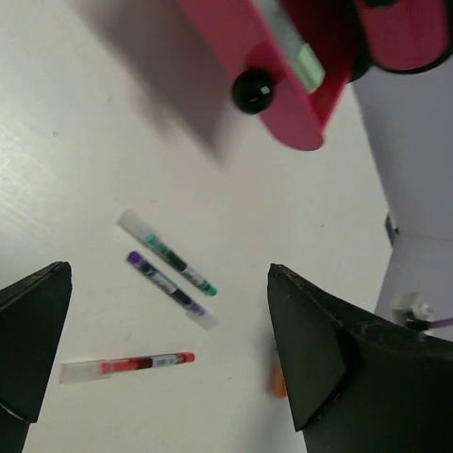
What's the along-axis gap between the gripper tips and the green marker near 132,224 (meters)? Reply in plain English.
The approach depth from the fingertips to the green marker near 132,224 is about 0.113 m.
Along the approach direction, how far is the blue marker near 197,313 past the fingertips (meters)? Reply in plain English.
Measured along the approach axis, the fingertips are short of the blue marker near 197,313 by 0.088 m.
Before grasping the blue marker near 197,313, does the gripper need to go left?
No.
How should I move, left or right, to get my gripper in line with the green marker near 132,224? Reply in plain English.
With the gripper as reference, the green marker near 132,224 sits to the left.
